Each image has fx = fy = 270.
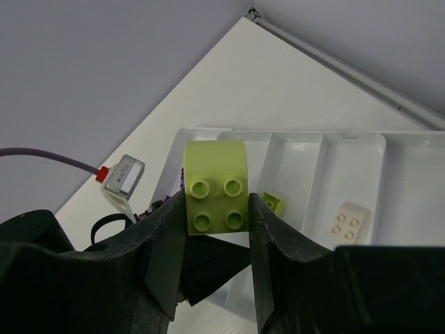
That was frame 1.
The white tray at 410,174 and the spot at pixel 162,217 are 335 millimetres apart.
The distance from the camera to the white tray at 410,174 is 330 millimetres.
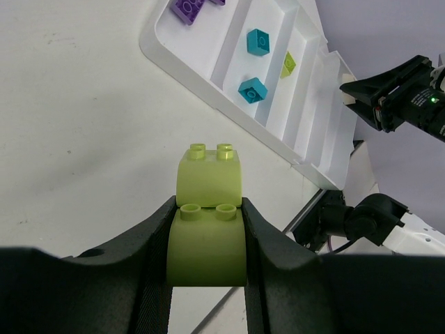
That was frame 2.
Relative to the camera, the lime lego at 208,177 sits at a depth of 132 millimetres.
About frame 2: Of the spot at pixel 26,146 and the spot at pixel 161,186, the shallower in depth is the spot at pixel 26,146.
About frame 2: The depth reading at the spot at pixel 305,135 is 547 millimetres.
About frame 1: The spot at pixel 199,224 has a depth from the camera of 133 millimetres.
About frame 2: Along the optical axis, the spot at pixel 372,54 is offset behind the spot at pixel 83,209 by 330 millimetres.
